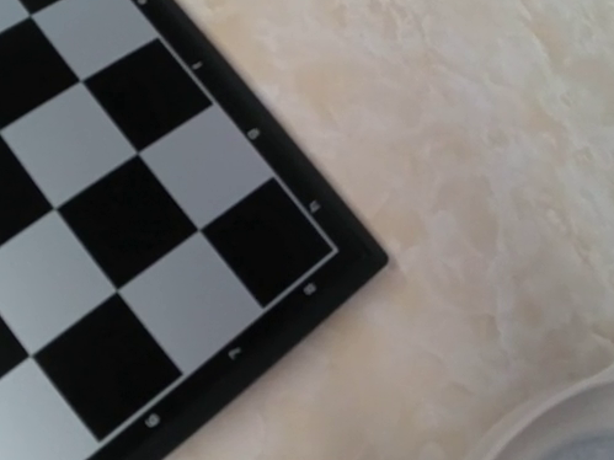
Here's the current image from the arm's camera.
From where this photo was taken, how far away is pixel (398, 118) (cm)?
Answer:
24.8 cm
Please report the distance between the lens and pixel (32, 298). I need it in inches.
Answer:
6.8 in
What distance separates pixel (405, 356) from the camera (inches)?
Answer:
8.7 in
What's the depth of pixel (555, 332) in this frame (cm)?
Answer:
24.3 cm
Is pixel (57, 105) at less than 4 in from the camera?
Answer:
No
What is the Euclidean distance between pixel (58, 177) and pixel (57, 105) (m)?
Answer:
0.025 m
